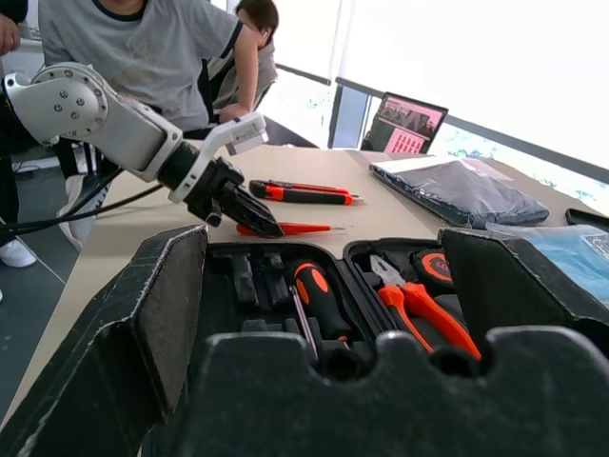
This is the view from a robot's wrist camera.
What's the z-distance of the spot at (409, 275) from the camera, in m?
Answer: 0.342 metres
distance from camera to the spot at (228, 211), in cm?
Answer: 37.0 centimetres
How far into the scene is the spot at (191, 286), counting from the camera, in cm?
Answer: 8.6 centimetres
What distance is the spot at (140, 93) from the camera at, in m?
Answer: 1.113 metres
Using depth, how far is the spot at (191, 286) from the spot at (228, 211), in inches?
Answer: 11.4 inches
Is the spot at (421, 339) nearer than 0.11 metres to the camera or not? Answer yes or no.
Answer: No
